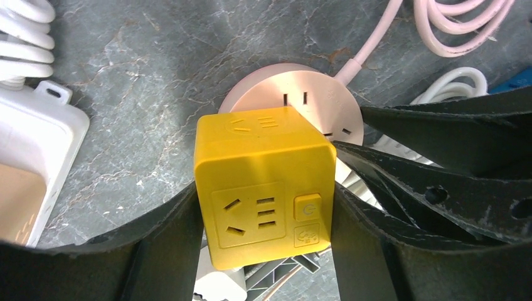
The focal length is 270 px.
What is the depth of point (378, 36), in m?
0.176
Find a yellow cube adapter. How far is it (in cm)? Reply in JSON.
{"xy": [265, 157], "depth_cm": 10.7}
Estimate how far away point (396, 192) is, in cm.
14.4
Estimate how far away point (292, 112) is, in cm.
14.7
